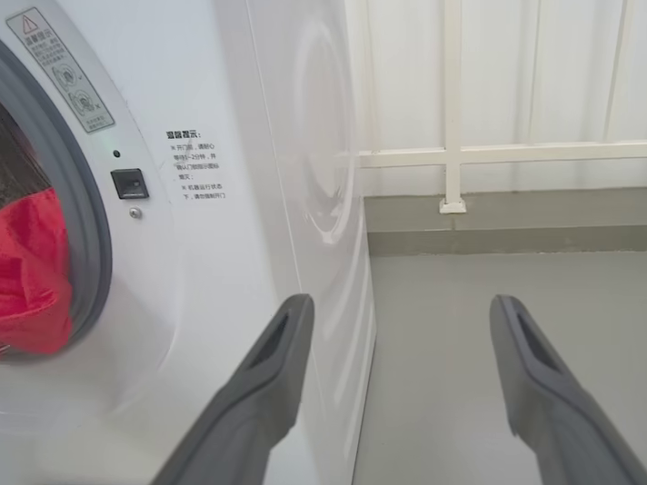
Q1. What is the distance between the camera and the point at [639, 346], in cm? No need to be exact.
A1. 74 centimeters

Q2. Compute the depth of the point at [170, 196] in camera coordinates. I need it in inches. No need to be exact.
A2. 13 inches

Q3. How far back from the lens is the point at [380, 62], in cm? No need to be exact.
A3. 120 centimeters

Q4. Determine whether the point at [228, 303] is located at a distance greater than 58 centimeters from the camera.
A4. nope

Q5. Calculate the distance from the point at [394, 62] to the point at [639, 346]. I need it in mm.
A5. 892 millimeters

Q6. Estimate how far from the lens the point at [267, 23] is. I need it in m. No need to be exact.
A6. 0.34 meters

